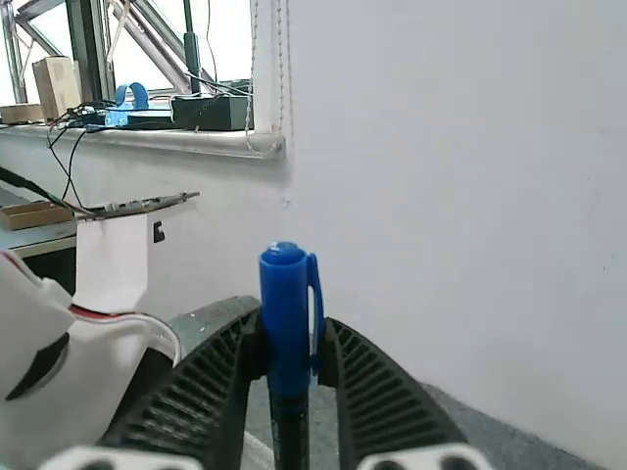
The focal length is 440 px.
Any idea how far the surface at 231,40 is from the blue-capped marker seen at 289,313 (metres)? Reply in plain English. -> The distance from the surface at 231,40 to the blue-capped marker seen at 289,313 is 1.004 m.
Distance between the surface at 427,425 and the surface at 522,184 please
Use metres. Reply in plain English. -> Straight-line distance, the surface at 427,425 to the surface at 522,184: 0.345 m.
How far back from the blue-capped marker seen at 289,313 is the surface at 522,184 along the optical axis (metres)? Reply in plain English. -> In this image, the surface at 522,184 is behind the blue-capped marker seen at 289,313 by roughly 0.264 m.
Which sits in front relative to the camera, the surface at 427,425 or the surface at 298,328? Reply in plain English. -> Of the surface at 427,425 and the surface at 298,328, the lower depth value goes to the surface at 427,425.
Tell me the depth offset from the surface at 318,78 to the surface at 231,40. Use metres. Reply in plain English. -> Measured from the camera, the surface at 231,40 sits behind the surface at 318,78 by 0.470 m.
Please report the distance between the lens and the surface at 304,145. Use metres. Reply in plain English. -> The surface at 304,145 sits 0.557 m from the camera.
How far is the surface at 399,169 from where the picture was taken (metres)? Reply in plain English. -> The range from the camera to the surface at 399,169 is 0.467 m.
